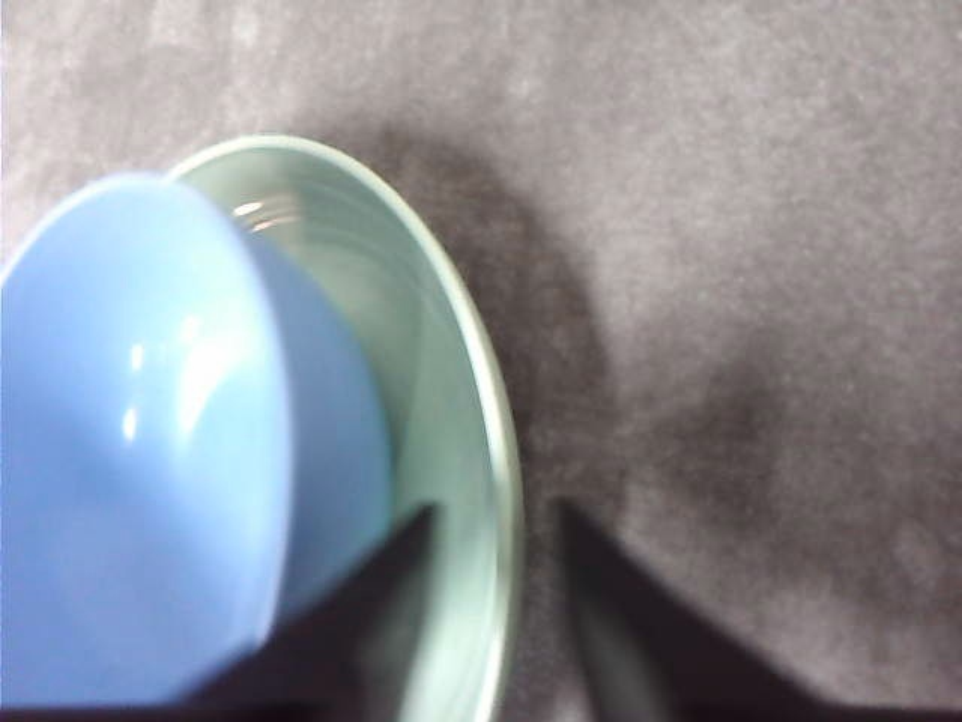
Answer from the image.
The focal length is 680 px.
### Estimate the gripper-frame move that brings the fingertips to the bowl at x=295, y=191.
left by 5.5 cm, up by 4.8 cm, forward by 8.6 cm

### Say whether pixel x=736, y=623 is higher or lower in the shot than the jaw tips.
lower

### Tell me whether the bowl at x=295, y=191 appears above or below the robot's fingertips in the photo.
above

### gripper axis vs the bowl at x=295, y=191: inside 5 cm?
nope

